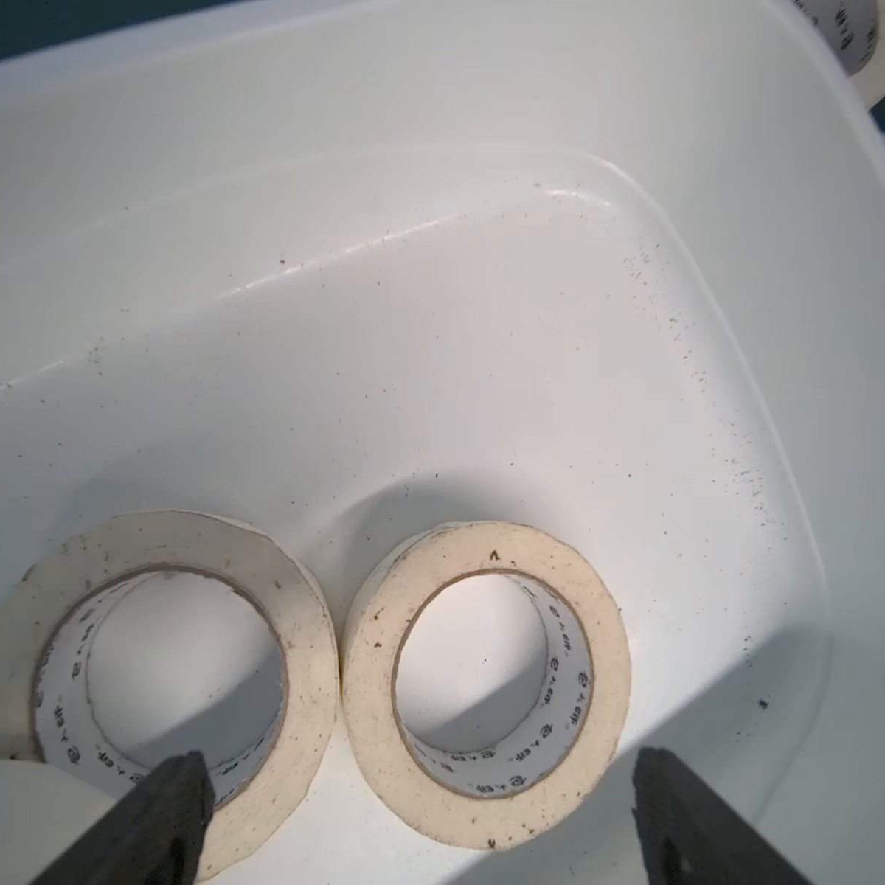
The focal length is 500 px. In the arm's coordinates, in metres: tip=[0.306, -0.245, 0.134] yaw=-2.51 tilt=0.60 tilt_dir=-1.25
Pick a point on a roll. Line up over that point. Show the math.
Roll: pixel (484, 797)
Going straight down, the gripper lands at: (380, 639)
Error right in the image ≈ 0.039 m
Error up in the image ≈ -0.056 m
Image right, in the arm's axes = (cos(yaw), sin(yaw)) = (cos(-2.51), sin(-2.51)) = (-0.807, -0.590)
Image up, in the arm's axes = (-sin(yaw), cos(yaw)) = (0.590, -0.807)
Move = error right × image right + error up × image up = 0.039 × (-0.807, -0.590) + (-0.056) × (0.590, -0.807) = (-0.065, 0.022) m
New position = tip + move = (0.306, -0.245) + (-0.065, 0.022) = (0.241, -0.223) m
Length of the move = √((-0.065)² + 0.022²) = 0.069 m
Lined up before moving (within 0.02 m)? 0.069 ≥ 0.02, so no
